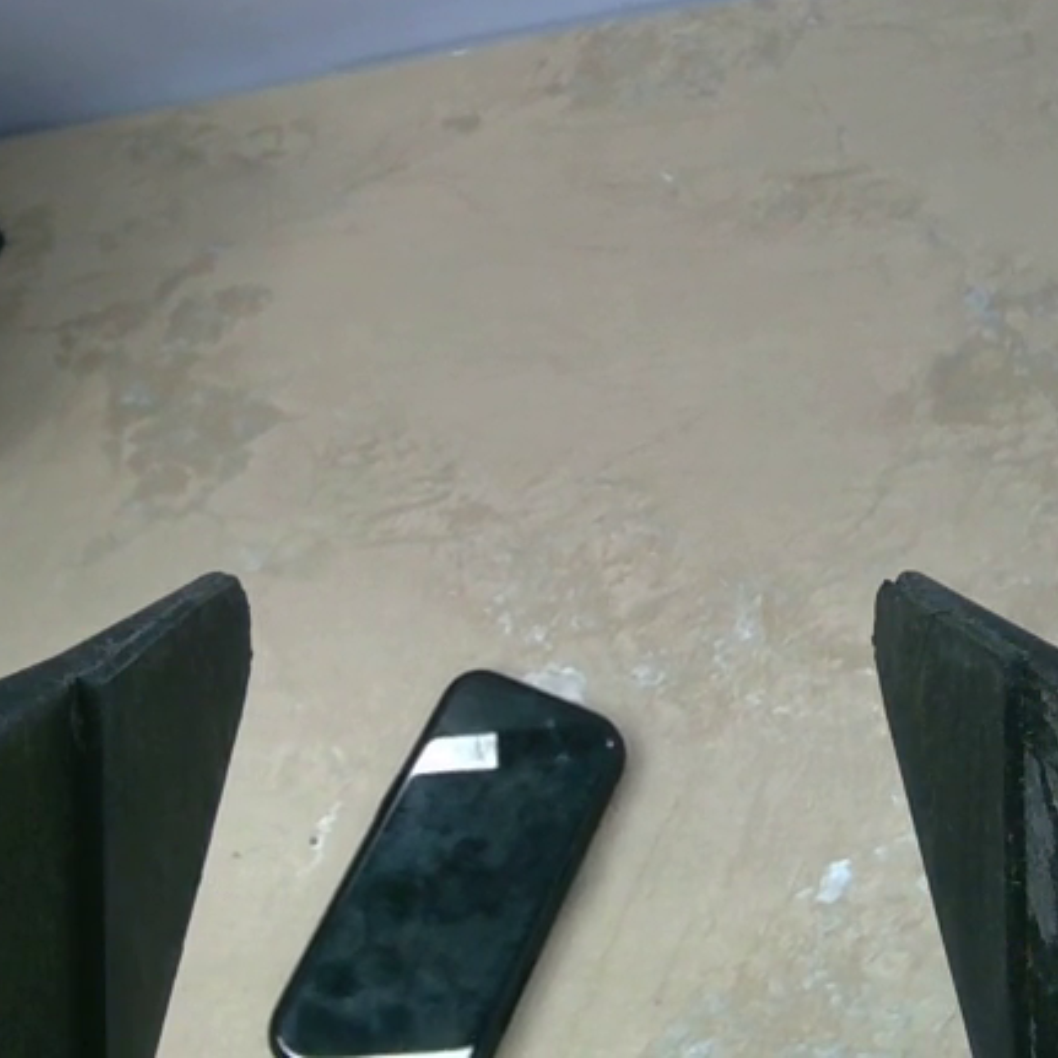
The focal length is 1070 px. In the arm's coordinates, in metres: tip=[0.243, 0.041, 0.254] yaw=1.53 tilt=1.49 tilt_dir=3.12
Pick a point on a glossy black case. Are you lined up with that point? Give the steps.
Glossy black case: at (489, 703)
Where the gripper would land if lowered vertically: (734, 942)
Offset right in the image ≈ -0.084 m
Offset up in the image ≈ 0.086 m
Image right, in the arm's axes = (cos(yaw), sin(yaw)) = (cos(1.53), sin(1.53)) = (0.041, 0.999)
Image up, in the arm's axes = (-sin(yaw), cos(yaw)) = (-0.999, 0.041)
Move = offset right × image right + offset up × image up = -0.084 × (0.041, 0.999) + 0.086 × (-0.999, 0.041) = (-0.089, -0.080) m
Target = tip + move = (0.243, 0.041) + (-0.089, -0.080) = (0.154, -0.039) m
Distance to move = √((-0.089)² + (-0.080)²) = 0.120 m
Lined up (within 0.02 m)? 0.120 ≥ 0.02, so no
